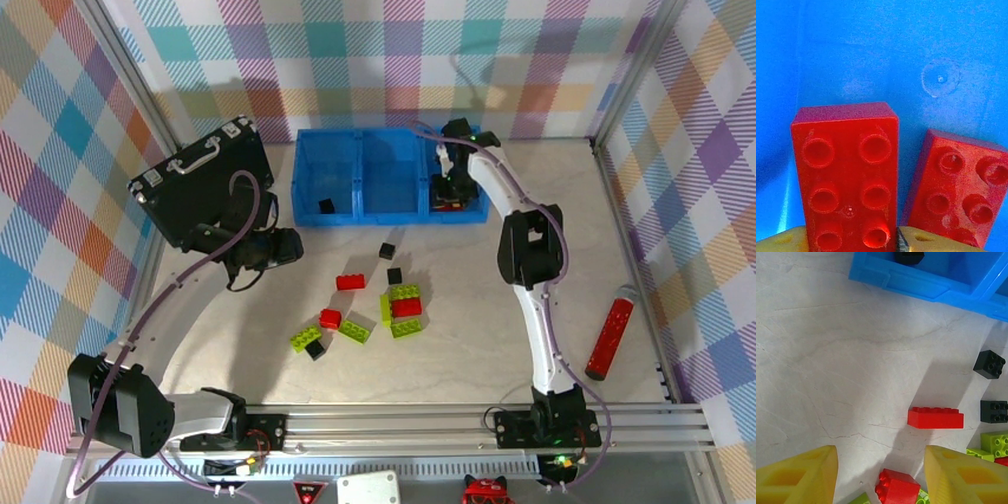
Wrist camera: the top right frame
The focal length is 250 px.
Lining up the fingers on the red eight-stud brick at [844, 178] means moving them 0.1 inches to the left and 1.2 inches up.
